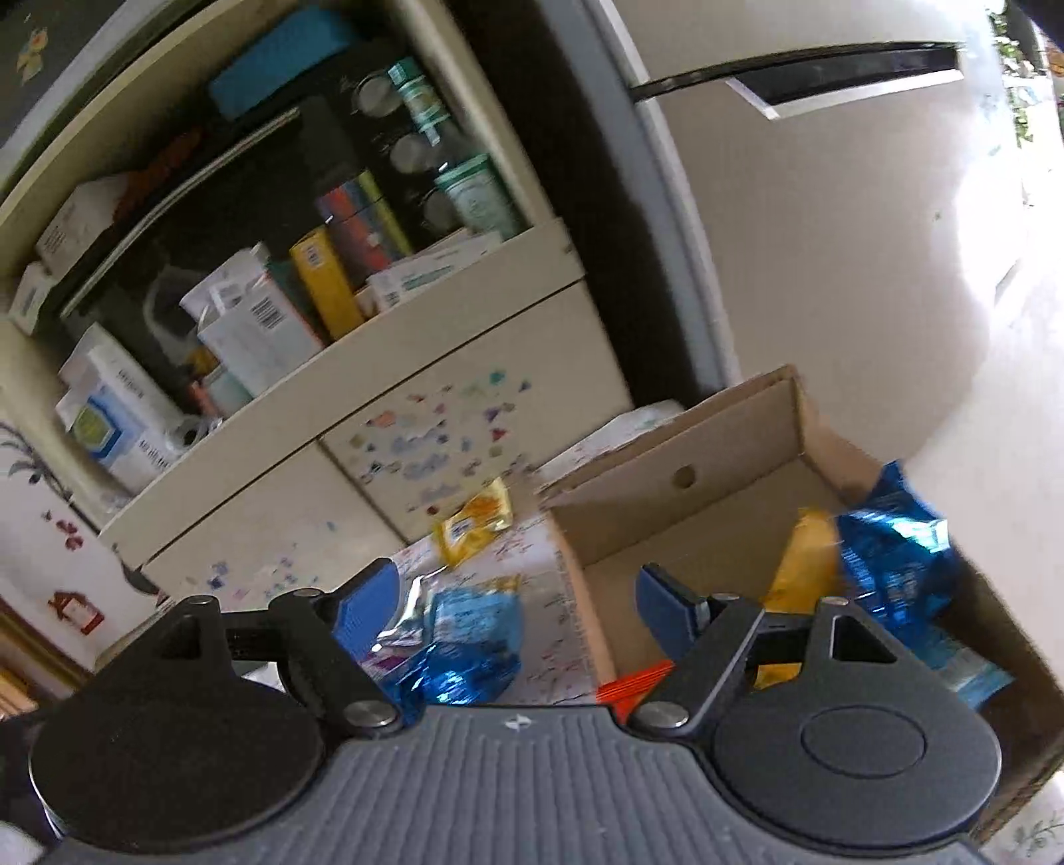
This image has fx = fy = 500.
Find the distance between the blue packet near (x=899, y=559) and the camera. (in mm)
160

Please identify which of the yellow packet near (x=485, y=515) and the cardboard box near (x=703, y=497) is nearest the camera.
cardboard box

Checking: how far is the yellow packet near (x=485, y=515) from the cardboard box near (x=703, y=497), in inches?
7.8

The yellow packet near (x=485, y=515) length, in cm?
7.9

